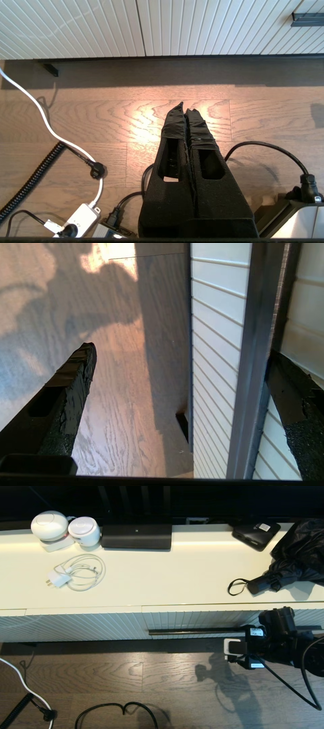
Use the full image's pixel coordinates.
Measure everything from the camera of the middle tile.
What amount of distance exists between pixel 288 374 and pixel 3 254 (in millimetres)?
364

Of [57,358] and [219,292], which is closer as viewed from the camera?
[219,292]

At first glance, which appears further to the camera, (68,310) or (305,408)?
(68,310)

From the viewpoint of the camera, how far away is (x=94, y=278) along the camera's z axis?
1.077 feet

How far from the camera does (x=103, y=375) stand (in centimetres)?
40.8

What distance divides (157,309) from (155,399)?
194mm

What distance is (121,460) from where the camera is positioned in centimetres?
52.9

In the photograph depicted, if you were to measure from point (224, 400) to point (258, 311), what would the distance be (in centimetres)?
11.9

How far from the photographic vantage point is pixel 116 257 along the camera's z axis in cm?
32.1

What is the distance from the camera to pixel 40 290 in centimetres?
31.7

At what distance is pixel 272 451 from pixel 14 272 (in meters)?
0.373

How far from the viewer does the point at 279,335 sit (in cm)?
12.3

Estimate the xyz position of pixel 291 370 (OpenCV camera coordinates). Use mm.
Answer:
(64, 3, 107)

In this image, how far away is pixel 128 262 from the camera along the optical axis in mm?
329

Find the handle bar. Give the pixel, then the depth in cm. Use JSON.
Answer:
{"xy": [255, 345], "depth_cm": 13.4}

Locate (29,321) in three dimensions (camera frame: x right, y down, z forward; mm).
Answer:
(-207, -67, 334)

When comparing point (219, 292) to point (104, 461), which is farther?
point (104, 461)

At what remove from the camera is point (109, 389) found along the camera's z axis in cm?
42.7
